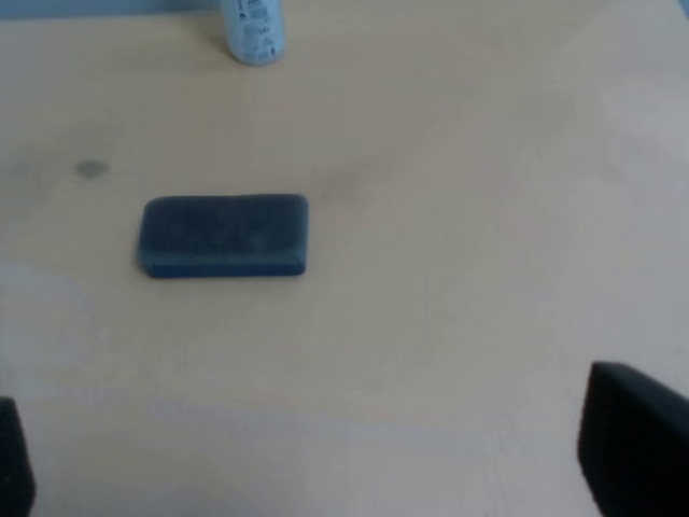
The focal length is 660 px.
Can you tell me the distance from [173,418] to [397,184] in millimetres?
225

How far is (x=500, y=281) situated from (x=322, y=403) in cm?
14.2

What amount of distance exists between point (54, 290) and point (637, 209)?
0.399 m

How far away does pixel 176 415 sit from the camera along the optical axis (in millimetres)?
384

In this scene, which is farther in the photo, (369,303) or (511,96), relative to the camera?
(511,96)

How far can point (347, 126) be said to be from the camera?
1.700 feet

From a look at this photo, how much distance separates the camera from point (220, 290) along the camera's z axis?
17.04 inches

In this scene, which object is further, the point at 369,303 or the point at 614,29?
the point at 614,29

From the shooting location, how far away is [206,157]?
502mm

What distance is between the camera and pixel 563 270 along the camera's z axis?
436mm

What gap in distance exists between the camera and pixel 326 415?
0.382 m

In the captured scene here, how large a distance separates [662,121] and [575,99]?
2.63 inches

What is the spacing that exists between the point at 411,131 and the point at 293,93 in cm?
10.5

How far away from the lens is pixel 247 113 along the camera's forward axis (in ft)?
1.734

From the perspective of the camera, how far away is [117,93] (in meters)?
0.545

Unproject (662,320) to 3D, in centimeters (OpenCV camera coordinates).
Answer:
(19.3, 3.0, 41.3)

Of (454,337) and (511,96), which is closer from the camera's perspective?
(454,337)

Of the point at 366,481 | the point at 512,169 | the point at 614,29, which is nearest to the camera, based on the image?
the point at 366,481

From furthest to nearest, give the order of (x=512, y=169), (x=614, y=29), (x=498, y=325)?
(x=614, y=29) → (x=512, y=169) → (x=498, y=325)

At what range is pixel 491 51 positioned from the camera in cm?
56.6

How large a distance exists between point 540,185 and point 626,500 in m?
0.398

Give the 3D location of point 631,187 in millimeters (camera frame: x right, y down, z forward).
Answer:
(200, -60, 476)

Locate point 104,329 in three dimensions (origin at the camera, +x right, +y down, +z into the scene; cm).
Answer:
(-15.5, 3.6, 41.8)
